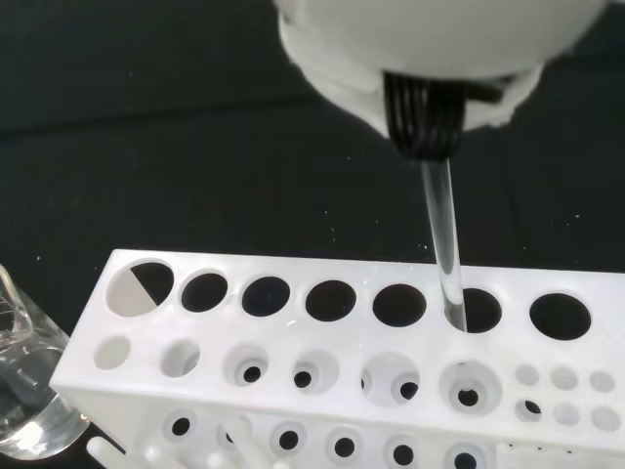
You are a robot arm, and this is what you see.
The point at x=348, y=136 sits 44.5 centimeters from the camera.
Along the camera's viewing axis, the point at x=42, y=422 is 30.5 centimeters out.
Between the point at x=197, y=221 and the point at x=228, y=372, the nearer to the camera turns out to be the point at x=228, y=372.
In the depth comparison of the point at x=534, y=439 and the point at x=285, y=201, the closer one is the point at x=534, y=439.
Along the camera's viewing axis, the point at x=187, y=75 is 52.9 centimeters out.
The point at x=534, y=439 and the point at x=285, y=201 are 24.9 centimeters apart.
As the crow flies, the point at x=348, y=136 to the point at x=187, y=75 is 17.5 centimeters.
